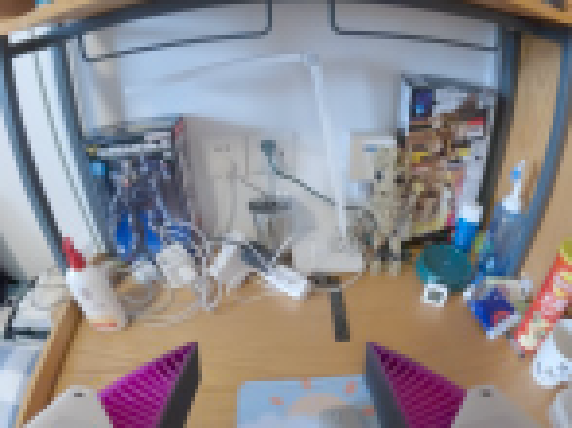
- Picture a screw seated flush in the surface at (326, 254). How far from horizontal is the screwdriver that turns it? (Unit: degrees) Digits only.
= 88
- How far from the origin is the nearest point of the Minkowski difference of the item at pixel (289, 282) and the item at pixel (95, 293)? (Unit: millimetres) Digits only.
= 271
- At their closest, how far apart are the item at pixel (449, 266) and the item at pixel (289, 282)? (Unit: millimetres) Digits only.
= 219
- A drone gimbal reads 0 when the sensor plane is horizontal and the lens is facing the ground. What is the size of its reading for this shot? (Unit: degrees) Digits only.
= 57
